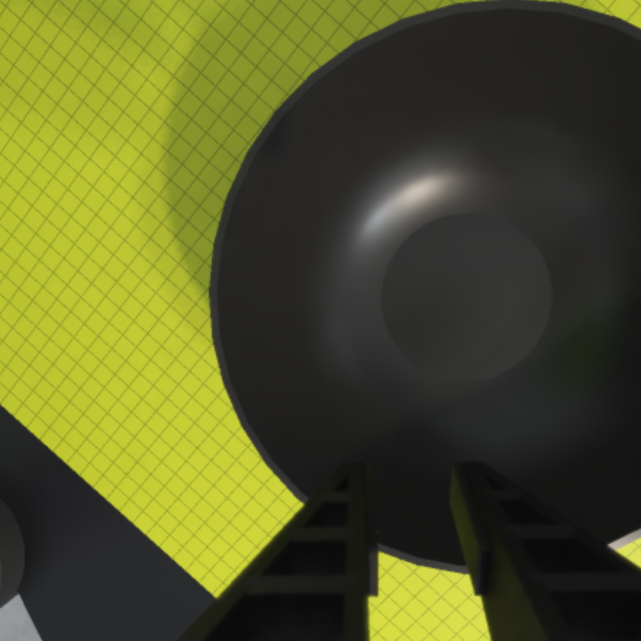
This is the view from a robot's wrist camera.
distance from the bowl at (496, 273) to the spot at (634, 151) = 7 cm
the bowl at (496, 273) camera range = 24 cm
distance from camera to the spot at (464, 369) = 25 cm
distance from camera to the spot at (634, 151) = 20 cm
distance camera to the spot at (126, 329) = 28 cm
